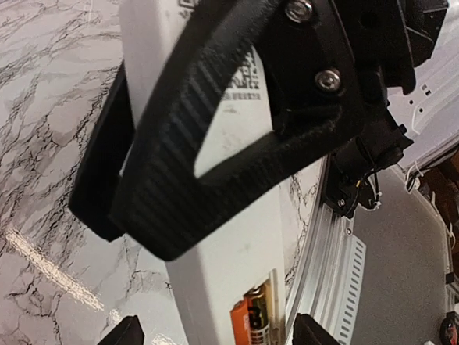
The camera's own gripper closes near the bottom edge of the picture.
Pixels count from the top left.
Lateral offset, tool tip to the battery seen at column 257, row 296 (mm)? 13 right
